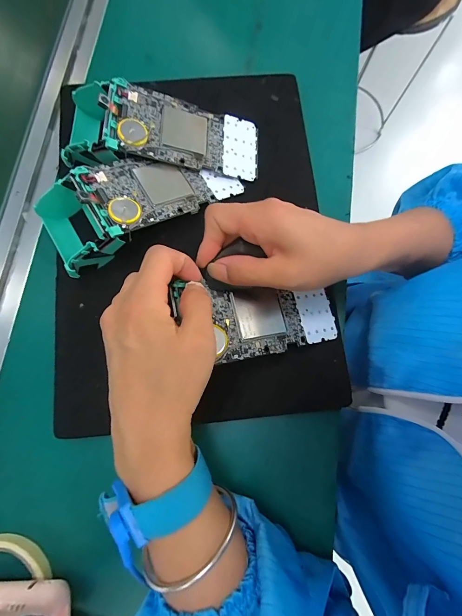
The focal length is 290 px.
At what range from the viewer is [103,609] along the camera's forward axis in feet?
0.728

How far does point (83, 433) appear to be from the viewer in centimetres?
23.7

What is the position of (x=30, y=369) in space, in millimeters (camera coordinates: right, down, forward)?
(-185, 57, 271)

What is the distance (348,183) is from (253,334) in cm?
19.6

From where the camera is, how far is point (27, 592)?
19.9 cm

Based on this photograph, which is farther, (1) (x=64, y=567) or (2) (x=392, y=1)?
(2) (x=392, y=1)

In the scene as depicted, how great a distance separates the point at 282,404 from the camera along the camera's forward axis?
9.76 inches

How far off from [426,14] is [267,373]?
1.064 meters

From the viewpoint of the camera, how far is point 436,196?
25.4cm

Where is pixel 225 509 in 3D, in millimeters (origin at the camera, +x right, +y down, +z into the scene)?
(-4, 122, 177)

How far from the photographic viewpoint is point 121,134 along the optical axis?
9.65 inches

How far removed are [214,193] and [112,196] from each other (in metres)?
0.088

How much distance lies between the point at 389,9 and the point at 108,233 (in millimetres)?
954

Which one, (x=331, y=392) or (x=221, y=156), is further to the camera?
(x=221, y=156)

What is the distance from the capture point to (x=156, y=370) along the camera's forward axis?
160 millimetres

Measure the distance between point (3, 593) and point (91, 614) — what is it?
0.211ft

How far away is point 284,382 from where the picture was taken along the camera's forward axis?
0.254 meters

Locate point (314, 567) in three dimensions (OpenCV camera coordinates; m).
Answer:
(0.057, 0.178, 0.200)

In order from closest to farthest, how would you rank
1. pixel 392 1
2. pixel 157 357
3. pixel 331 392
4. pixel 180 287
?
pixel 157 357
pixel 180 287
pixel 331 392
pixel 392 1

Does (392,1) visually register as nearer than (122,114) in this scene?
No

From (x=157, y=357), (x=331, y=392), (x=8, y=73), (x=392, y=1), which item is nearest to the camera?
(x=157, y=357)

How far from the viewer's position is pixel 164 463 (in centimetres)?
15.6

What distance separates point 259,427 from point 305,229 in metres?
0.174
